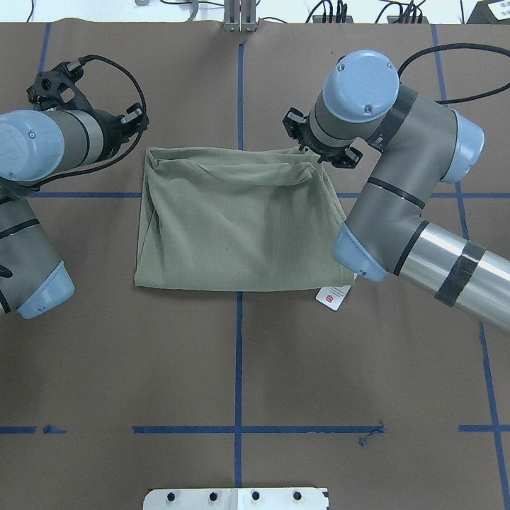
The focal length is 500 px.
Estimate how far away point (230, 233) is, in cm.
84.2
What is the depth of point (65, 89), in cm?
68.2
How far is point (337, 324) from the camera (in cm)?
81.7
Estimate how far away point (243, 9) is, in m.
0.980
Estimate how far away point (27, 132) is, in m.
0.532
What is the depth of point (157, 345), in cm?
80.2
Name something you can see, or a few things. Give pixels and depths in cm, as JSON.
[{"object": "aluminium frame post", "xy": [239, 15], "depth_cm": 99.1}]
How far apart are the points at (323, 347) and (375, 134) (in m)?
0.368
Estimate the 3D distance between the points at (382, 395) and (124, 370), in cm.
41.1
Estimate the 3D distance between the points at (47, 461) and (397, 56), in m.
0.978
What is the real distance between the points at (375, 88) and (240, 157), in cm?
39.2
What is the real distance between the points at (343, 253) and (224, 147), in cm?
39.8
